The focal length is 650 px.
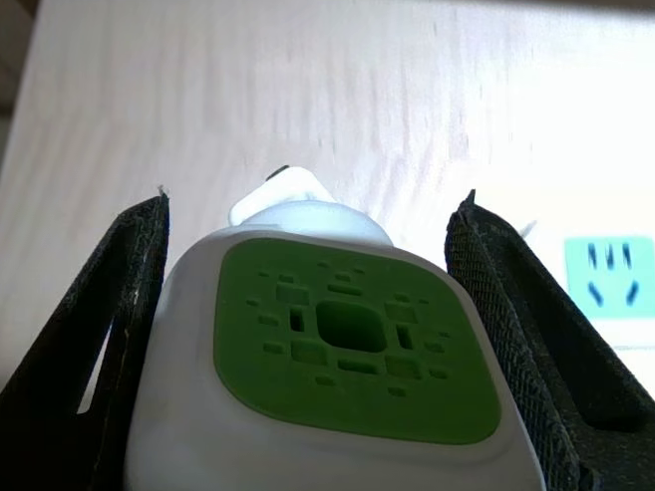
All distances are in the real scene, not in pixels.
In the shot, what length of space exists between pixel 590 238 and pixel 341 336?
0.204 m

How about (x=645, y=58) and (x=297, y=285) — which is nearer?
(x=297, y=285)

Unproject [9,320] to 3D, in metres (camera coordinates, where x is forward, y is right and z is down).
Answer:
(0.282, -0.146, 0.034)

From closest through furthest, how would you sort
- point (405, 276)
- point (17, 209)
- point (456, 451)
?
point (456, 451) < point (405, 276) < point (17, 209)

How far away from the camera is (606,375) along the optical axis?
0.288 ft

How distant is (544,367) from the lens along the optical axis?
8.7cm

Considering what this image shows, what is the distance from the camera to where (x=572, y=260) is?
0.858 feet

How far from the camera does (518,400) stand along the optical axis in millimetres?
88

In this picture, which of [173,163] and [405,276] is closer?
[405,276]

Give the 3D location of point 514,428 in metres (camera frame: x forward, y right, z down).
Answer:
(0.077, 0.021, 0.021)

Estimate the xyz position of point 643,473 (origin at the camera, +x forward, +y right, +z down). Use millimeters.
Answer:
(74, 34, 25)

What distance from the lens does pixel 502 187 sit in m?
0.298

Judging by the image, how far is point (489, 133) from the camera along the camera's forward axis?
0.997 feet

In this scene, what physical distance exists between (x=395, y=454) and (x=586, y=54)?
291 mm

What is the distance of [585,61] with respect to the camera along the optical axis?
0.313 meters

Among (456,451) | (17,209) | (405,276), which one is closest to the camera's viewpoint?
(456,451)

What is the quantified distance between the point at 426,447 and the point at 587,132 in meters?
0.267

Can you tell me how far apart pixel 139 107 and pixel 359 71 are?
108mm

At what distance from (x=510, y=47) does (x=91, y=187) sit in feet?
0.684

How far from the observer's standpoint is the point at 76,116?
0.308 m

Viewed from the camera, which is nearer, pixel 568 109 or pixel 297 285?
pixel 297 285

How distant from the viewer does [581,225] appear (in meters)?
0.269

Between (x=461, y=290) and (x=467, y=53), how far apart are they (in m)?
0.244
